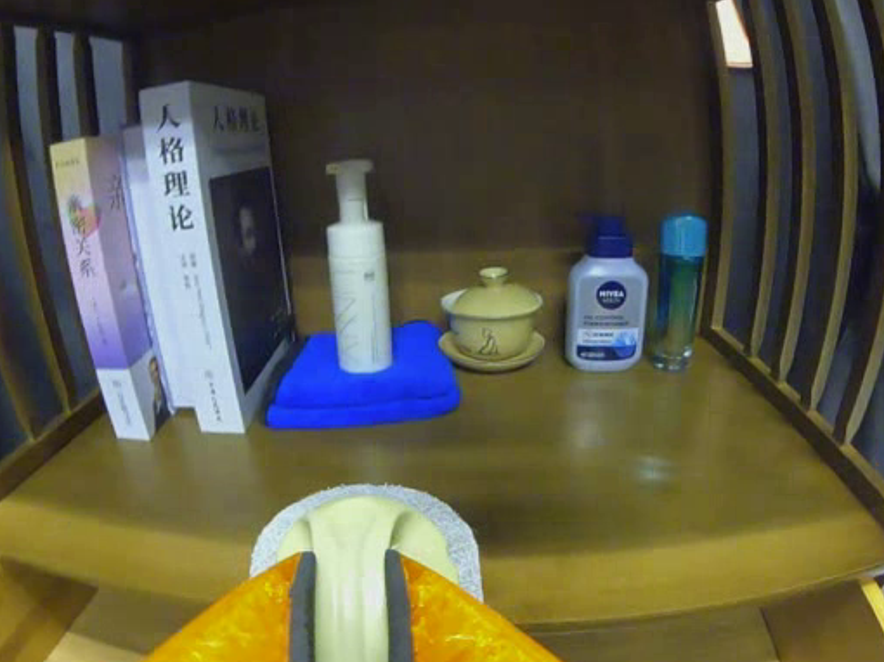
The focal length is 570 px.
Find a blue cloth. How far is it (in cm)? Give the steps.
Position in the image: (328, 397)
Endpoints: (277, 388), (451, 366)
Apparent size = √((451 − 277)² + (388 − 366)²) = 175 px
Physical size ≈ 12.7 cm
Distance = focal length × physical size ÷ apparent size = 570 × 12.7 ÷ 175 = 41.4 cm
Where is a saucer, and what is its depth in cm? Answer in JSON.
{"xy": [475, 363], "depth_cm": 44.3}
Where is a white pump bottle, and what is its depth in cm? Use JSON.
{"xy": [352, 238], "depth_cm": 41.1}
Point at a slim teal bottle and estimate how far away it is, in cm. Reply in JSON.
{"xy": [675, 302], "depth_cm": 40.1}
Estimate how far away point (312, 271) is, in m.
0.53
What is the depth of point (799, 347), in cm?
31.4
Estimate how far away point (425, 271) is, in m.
0.52
